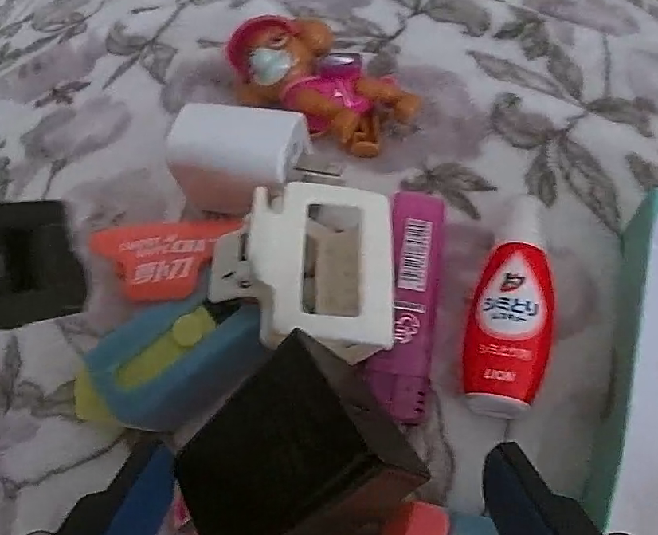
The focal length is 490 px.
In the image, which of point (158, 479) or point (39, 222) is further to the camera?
point (158, 479)

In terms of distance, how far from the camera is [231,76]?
8.74 inches

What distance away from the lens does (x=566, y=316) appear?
0.156m

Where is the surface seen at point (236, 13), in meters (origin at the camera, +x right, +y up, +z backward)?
(-0.049, 0.139, -0.238)

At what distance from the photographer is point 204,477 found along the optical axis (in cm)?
10.7

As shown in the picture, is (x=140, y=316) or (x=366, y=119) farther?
(x=366, y=119)

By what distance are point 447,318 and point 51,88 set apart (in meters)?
0.253

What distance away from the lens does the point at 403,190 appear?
0.575 feet

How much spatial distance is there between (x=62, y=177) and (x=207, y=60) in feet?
0.303

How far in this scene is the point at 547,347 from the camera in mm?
137

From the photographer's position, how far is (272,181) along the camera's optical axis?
0.498ft

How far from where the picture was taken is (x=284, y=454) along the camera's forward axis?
10.1cm

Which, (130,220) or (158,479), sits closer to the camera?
(158,479)

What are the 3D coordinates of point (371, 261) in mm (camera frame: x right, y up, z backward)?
(12, 2, -142)

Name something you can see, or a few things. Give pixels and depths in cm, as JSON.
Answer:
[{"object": "black box", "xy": [290, 458], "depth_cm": 10.0}, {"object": "toy dog", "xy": [307, 78], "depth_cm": 18.6}, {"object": "purple tube", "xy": [411, 300], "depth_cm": 15.4}, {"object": "white hair clip", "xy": [315, 262], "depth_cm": 14.3}, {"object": "white charger", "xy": [227, 149], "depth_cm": 15.2}, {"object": "red bottle", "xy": [507, 324], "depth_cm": 13.8}]

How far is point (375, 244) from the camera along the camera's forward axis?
0.145 meters

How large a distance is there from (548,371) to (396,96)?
11.5 centimetres

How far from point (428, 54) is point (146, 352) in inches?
7.22
